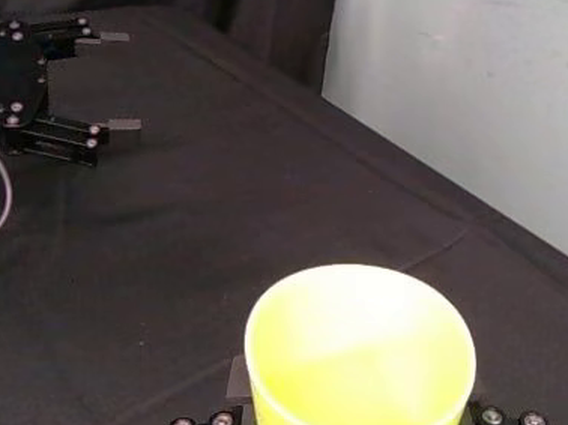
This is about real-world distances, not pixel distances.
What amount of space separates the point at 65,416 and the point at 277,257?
0.556ft

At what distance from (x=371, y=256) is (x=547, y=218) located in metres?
0.42

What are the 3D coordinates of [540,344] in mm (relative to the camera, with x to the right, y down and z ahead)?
(163, 84, 370)

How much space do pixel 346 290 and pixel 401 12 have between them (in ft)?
2.53

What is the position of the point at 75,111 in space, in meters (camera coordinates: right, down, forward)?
(-0.195, -0.095, 0.563)

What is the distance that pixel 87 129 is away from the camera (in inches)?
13.26

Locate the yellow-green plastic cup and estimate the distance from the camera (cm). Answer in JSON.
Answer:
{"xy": [361, 376], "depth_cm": 18.1}

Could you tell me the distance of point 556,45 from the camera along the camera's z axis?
66.9cm

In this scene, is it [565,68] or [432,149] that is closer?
[565,68]

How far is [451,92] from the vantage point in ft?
2.69

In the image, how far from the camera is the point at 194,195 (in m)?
0.47

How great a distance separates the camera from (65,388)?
321mm

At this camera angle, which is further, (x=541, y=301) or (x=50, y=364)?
(x=541, y=301)

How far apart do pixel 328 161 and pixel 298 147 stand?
3.3 cm

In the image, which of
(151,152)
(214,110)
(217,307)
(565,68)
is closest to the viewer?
(217,307)

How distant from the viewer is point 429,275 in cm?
41.6

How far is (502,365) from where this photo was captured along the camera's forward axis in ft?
1.16

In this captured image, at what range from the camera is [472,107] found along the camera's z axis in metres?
0.80
